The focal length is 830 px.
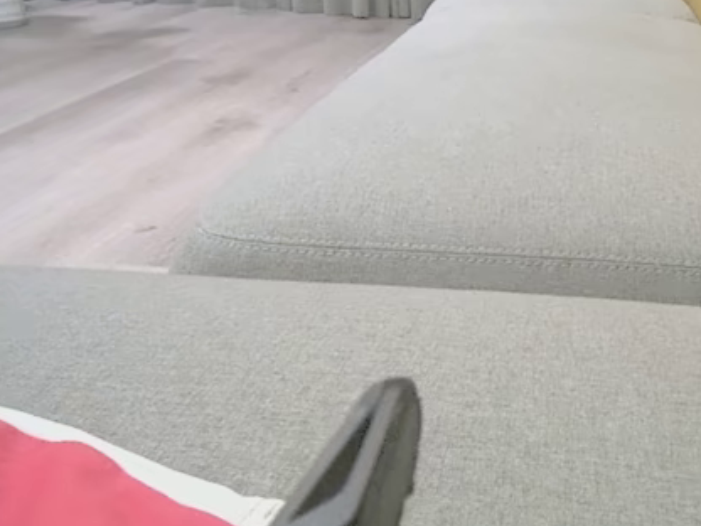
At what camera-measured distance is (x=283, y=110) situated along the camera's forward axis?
230.3cm

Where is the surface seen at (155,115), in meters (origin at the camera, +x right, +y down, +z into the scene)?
(-0.456, -0.356, 2.267)

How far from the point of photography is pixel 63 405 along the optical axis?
332mm

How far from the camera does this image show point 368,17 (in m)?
3.816

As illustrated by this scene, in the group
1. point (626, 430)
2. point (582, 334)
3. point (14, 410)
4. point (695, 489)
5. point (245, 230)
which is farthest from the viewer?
point (245, 230)

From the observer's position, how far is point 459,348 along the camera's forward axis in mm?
363

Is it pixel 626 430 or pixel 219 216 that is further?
pixel 219 216

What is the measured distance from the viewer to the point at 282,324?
0.397 m

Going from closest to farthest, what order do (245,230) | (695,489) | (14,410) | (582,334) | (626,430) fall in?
1. (695,489)
2. (626,430)
3. (14,410)
4. (582,334)
5. (245,230)

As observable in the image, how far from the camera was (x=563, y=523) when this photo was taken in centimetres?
24.8

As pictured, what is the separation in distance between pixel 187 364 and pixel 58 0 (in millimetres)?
4127

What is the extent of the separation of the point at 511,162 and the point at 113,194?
1.222 metres

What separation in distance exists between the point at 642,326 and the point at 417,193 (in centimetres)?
27.8

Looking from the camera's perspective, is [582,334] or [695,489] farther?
[582,334]

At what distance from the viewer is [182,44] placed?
3136 mm

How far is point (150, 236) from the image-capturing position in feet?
5.055

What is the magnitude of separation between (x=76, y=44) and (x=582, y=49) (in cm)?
245.7

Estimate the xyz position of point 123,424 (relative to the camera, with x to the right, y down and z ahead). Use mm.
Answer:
(-77, 57, 317)

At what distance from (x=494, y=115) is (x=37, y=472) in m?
0.570

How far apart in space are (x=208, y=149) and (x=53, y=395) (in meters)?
1.686

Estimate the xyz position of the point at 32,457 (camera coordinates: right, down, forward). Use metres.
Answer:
(-0.095, 0.061, 0.284)

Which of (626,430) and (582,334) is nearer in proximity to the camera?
(626,430)

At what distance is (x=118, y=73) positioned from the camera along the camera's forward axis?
2.715m
